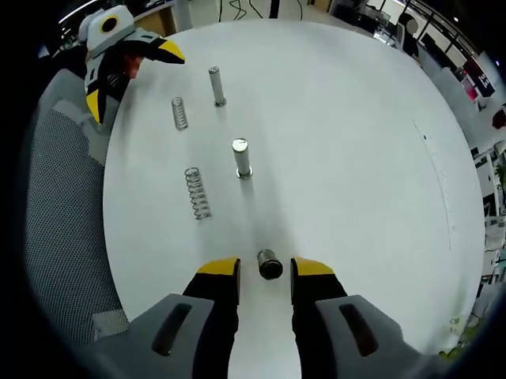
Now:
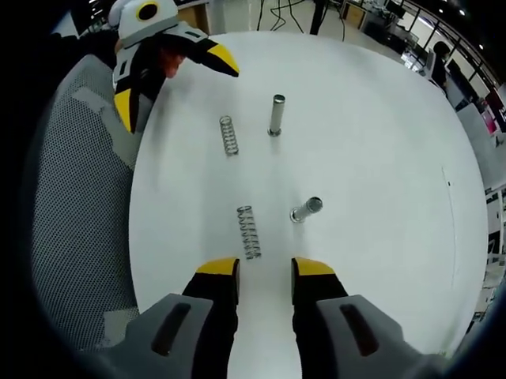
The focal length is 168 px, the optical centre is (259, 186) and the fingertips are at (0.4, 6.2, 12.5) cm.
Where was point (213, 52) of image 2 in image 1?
[163, 47]
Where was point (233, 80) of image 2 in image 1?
[187, 69]
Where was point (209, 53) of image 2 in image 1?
[160, 49]
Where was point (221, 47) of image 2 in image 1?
[170, 42]
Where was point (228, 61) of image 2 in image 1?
[175, 53]
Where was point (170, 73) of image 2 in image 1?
[132, 73]
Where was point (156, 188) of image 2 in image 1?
[124, 176]
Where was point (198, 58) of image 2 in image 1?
[153, 55]
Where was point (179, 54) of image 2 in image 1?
[138, 56]
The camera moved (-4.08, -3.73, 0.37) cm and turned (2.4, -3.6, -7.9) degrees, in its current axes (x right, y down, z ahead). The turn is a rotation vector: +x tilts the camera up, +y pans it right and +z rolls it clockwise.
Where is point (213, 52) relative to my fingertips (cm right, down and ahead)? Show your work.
Match in image 1: (163, 47)
Lens distortion: too large to triangulate
Estimated depth ~ 13.3 cm
Right of the camera ~ -4.9 cm
Down from the camera ~ -14.6 cm
Offset = (right, down, depth) - fingertips = (-4.9, -14.6, 13.3) - (0.4, 6.2, 12.5) = (-5.3, -20.8, 0.8) cm
Between the fingers? no
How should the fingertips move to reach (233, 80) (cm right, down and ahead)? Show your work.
Match in image 1: (187, 69)
Lens distortion: too large to triangulate
Estimated depth ~ 23.7 cm
Right of the camera ~ -4.3 cm
Down from the camera ~ -17.7 cm
Offset = (right, down, depth) - fingertips = (-4.3, -17.7, 23.7) - (0.4, 6.2, 12.5) = (-4.7, -23.9, 11.2) cm
Between the fingers? no
